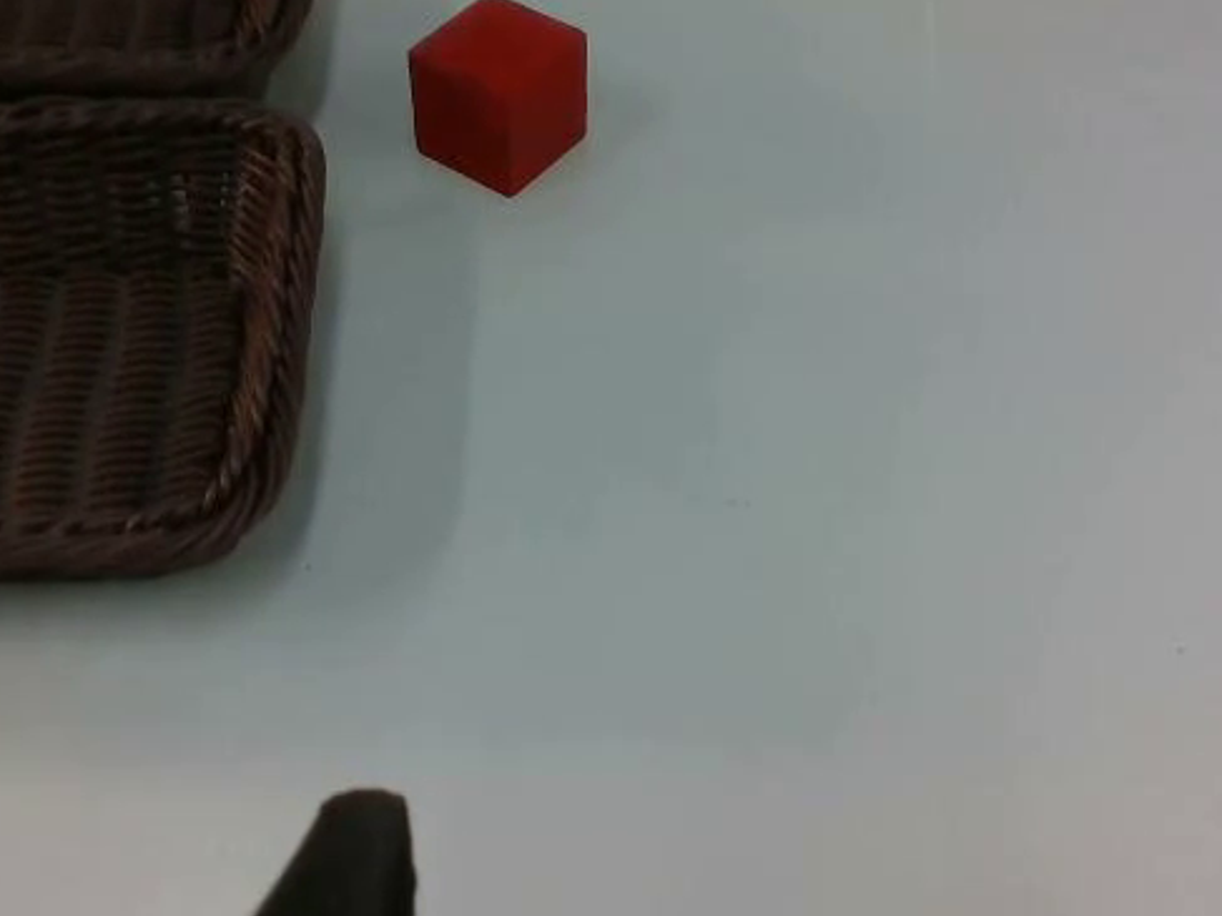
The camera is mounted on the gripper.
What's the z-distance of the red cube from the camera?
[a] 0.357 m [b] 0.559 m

[b]

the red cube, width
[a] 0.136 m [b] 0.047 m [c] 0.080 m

[c]

